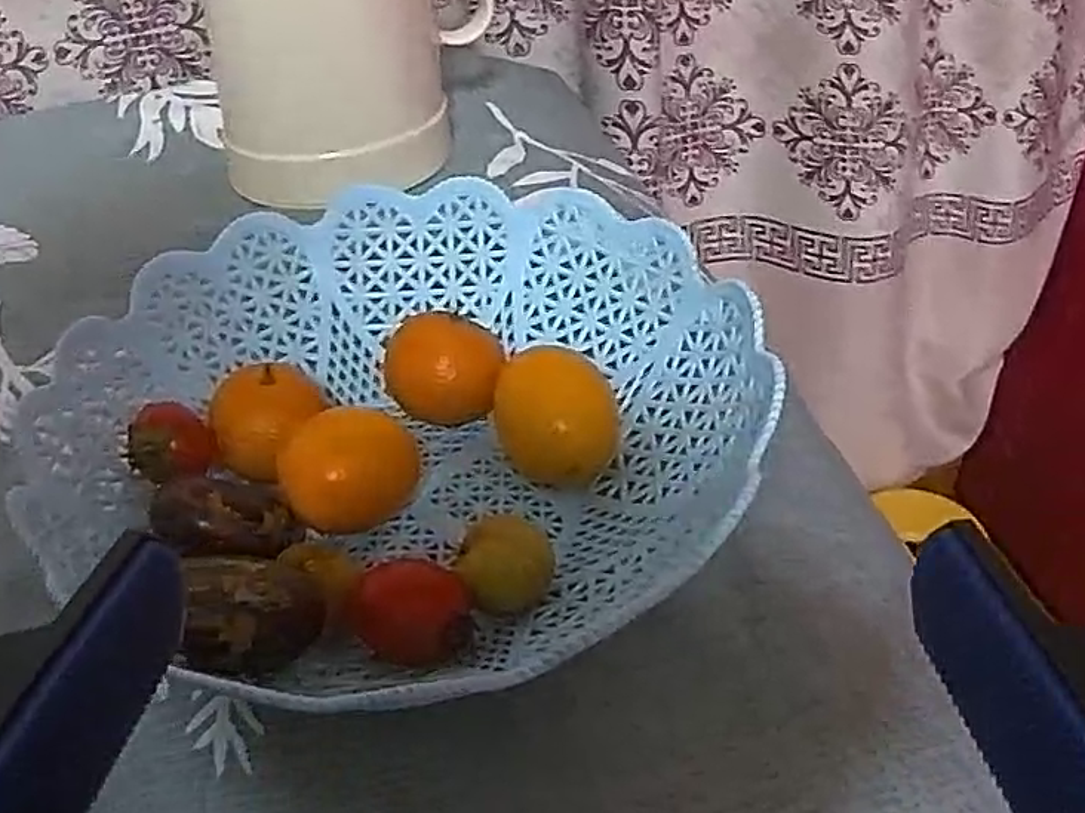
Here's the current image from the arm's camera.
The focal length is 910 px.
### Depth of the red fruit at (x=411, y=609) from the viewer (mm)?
203

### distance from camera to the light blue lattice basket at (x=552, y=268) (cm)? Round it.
32

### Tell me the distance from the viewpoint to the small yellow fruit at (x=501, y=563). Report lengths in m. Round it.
0.22

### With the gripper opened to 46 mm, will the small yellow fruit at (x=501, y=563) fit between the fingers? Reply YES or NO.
YES

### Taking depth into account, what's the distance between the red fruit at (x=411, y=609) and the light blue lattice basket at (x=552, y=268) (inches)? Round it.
6

